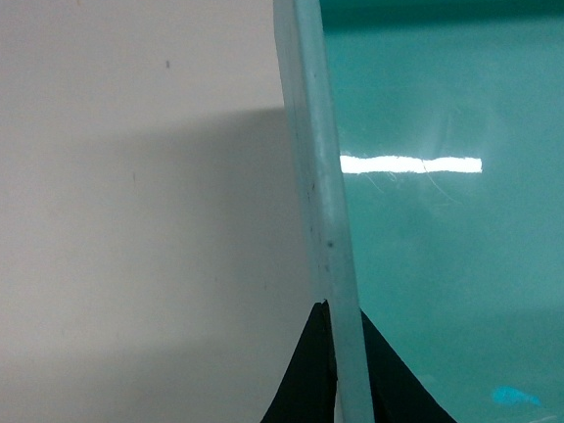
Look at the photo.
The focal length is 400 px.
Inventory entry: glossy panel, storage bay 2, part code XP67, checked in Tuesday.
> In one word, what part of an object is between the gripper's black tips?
Edge
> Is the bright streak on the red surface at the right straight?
Yes, but that surface is teal, not red.
> How long would a straight line from the white tabletop @ x=125, y=230 to pixel x=231, y=131 be? Use millimeters. Answer in JSON.
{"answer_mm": 76}
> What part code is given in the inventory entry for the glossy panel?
The part code is XP67.
> From where this photo was taken, how far away is the white tabletop @ x=125, y=230? Use millimeters. Answer in JSON.
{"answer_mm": 204}
> Estimate the camera's range to pixel x=70, y=177. Use millimeters. Answer in JSON.
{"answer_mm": 211}
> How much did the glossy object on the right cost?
Can't tell from the photo.
